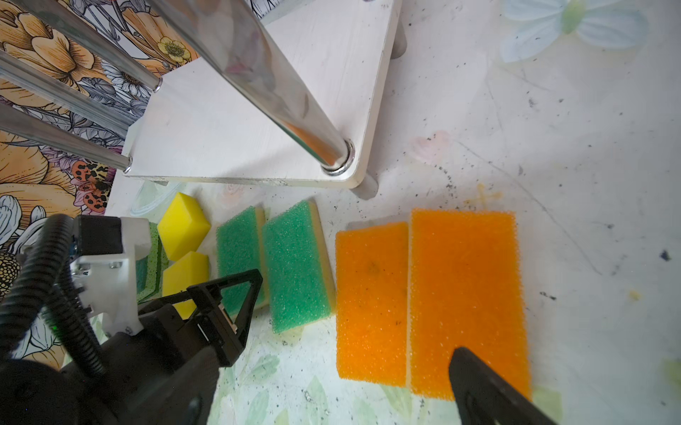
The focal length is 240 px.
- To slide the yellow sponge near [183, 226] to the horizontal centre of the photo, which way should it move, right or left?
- right
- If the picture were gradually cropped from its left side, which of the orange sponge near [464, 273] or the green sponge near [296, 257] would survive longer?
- the orange sponge
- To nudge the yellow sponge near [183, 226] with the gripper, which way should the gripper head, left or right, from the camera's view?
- left
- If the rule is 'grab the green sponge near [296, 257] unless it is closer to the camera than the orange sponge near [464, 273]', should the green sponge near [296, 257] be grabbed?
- yes
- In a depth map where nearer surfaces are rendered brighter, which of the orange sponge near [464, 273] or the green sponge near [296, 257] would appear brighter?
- the orange sponge
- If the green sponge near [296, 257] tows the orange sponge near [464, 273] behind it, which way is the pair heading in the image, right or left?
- left
